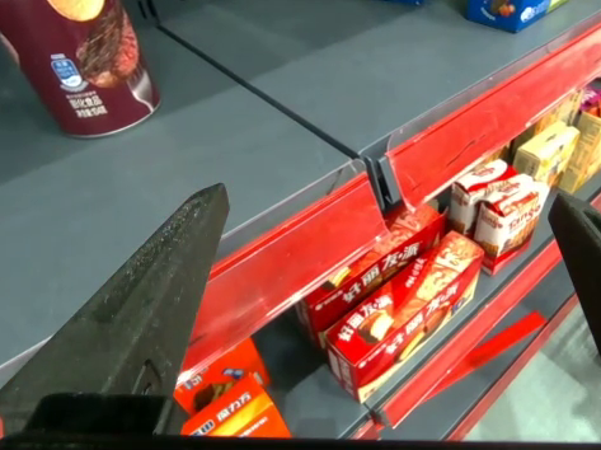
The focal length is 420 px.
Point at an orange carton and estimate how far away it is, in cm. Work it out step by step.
Pixel: (238, 365)
Edges: (185, 409), (261, 358)
Apparent size = √((261 - 185)² + (409 - 358)²) = 92 px
Real size ≈ 10.5 cm
Distance from the camera = focal length · real size / apparent size = 420 · 10.5 / 92 = 47.9 cm
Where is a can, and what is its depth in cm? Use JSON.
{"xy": [69, 38], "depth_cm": 21.9}
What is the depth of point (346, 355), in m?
0.481
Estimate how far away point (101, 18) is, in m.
0.222
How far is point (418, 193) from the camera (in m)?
0.260
